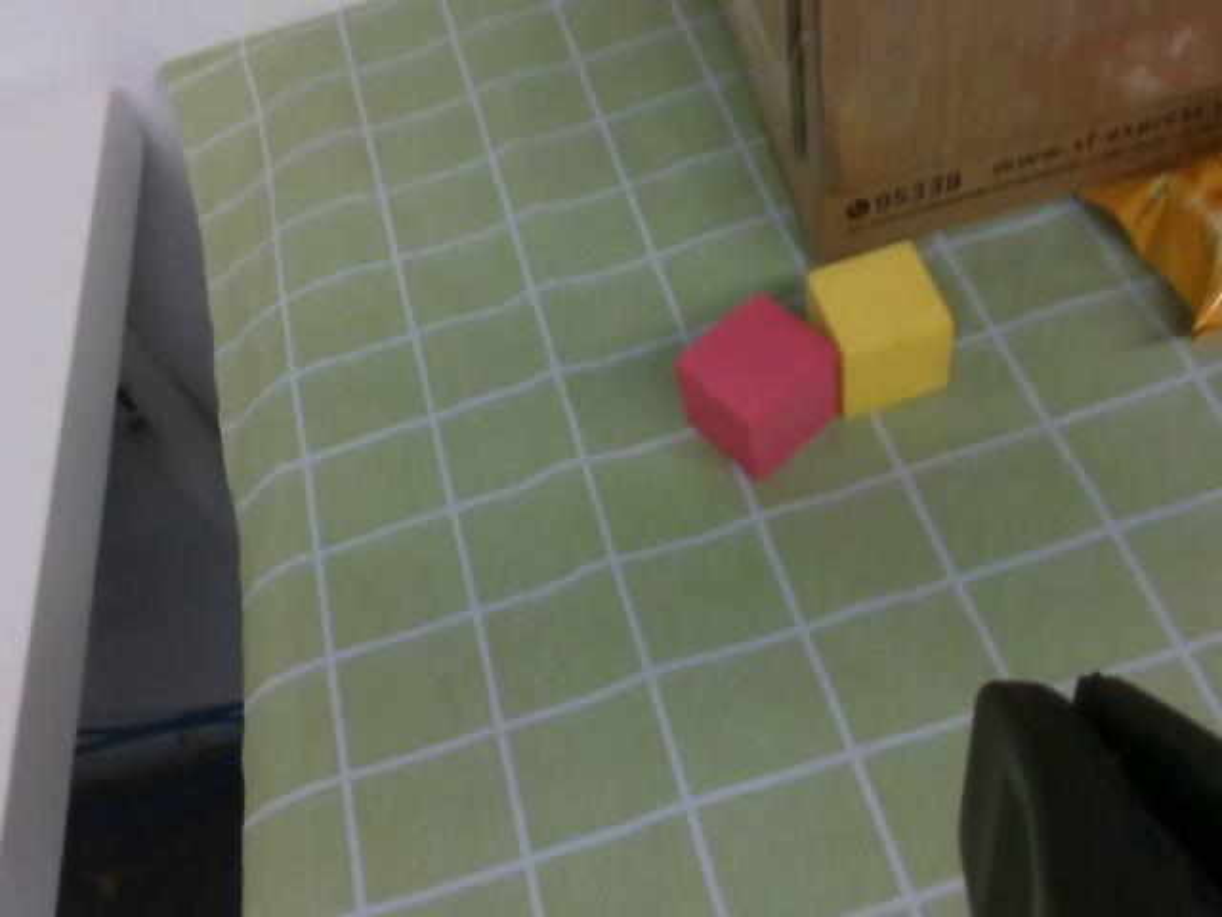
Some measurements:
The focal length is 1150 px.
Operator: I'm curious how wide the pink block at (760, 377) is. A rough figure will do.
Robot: Best guess: 2in.
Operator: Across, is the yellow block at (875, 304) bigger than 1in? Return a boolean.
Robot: True
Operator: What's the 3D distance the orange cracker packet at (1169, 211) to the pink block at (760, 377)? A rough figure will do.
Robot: Roughly 6in.
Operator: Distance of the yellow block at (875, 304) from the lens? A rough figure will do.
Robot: Maybe 15in.
